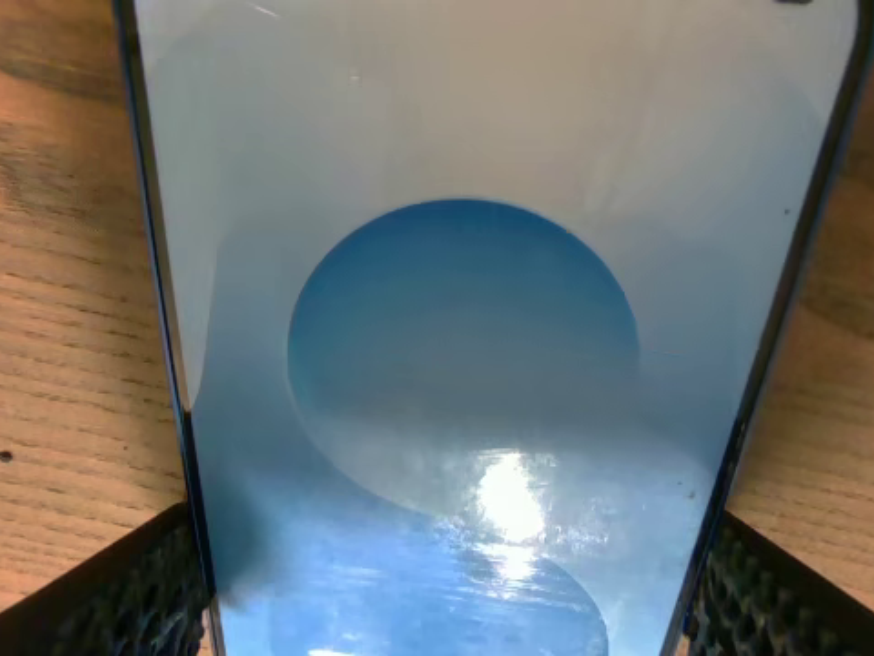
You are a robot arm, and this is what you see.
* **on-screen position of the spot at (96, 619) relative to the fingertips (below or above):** below
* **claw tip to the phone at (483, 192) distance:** 5.7 cm
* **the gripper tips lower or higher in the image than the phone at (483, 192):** lower
